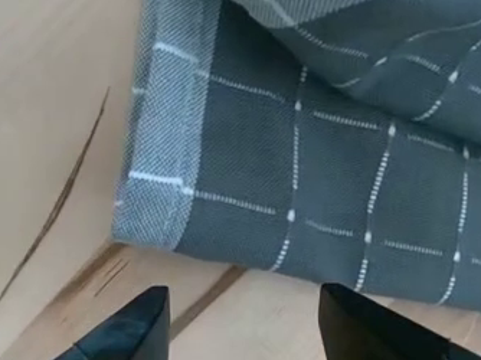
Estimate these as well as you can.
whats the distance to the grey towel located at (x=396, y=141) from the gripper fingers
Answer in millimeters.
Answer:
That's about 73 mm.
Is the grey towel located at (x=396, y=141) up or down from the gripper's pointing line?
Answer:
It's up in the gripper's frame.
